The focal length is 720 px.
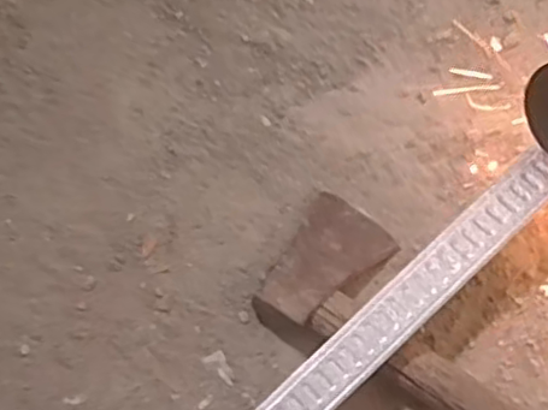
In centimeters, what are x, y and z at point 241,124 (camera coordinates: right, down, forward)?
(-2.8, -6.5, 59.8)

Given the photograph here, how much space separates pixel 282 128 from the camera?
0.603 meters

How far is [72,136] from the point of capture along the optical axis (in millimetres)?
572

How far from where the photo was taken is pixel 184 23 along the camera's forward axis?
24.48 inches

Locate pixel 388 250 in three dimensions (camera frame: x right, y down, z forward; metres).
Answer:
(0.083, 0.035, 0.567)

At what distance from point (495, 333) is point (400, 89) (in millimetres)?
210

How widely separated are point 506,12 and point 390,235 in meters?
0.226

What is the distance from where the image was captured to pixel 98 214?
55.3 cm

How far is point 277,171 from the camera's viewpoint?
0.589 meters

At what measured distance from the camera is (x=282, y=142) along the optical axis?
1.964 ft

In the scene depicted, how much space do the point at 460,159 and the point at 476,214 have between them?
8.8 centimetres

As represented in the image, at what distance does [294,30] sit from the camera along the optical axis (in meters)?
0.634

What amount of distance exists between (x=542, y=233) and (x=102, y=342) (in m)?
0.345

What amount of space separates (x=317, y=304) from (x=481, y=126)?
0.211 m

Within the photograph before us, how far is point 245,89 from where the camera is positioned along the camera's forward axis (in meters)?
0.609

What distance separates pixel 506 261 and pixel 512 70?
6.39 inches

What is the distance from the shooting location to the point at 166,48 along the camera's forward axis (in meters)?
0.611

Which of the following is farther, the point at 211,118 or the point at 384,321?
the point at 211,118

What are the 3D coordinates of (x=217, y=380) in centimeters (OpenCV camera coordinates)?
(-4.2, 12.9, 52.3)
